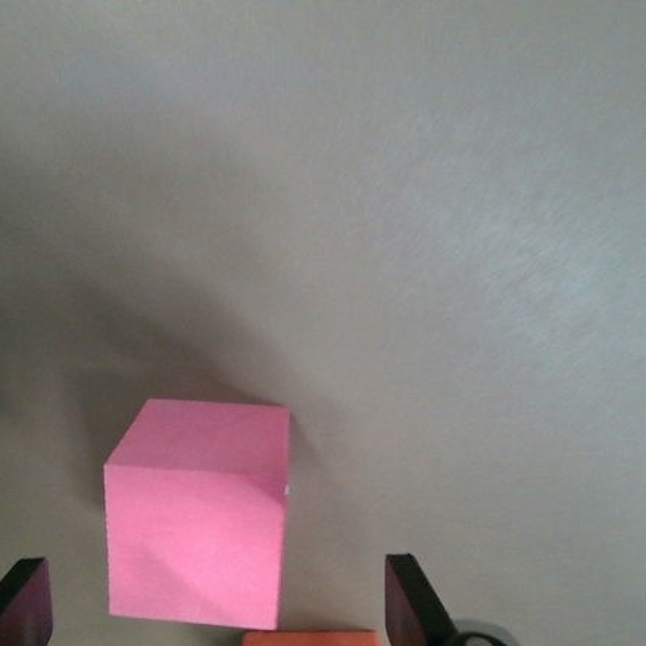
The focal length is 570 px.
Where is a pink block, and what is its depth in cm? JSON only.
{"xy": [199, 470], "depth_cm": 17.5}
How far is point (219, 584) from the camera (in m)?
0.184
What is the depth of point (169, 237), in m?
0.216
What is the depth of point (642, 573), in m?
0.239
